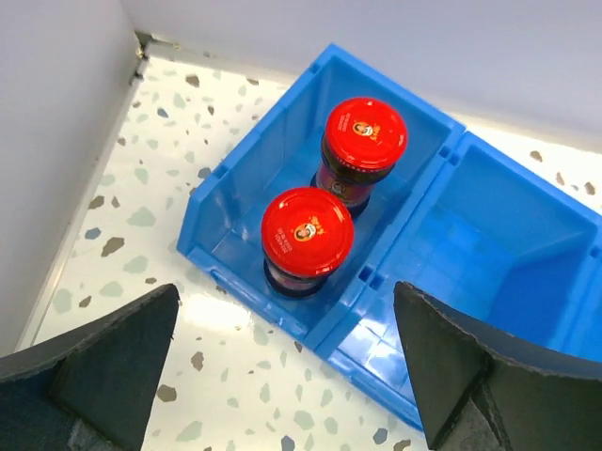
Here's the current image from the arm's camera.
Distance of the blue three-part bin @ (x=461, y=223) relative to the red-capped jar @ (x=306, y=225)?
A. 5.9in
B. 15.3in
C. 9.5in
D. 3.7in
C
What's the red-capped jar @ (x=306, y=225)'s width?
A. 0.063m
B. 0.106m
A
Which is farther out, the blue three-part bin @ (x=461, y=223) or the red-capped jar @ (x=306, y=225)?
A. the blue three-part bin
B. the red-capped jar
A
